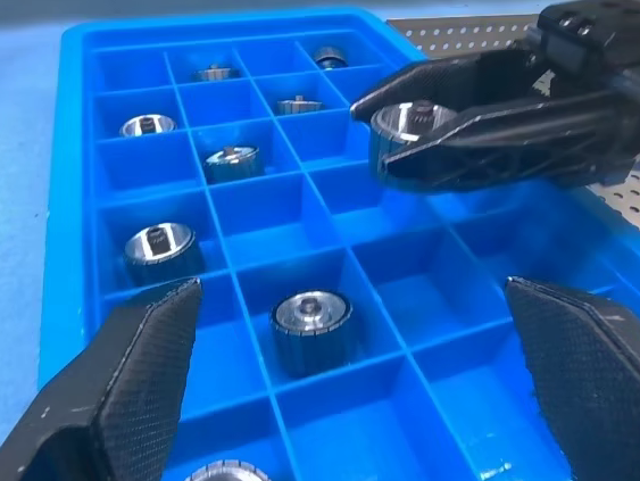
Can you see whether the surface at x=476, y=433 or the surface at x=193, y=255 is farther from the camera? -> The surface at x=193, y=255.
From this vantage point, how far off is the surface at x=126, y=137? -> 25.2 cm.
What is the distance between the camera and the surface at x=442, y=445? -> 15.1 cm.
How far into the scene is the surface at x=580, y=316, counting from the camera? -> 7.8 cm.
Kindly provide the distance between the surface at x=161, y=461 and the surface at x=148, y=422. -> 1.0 cm.
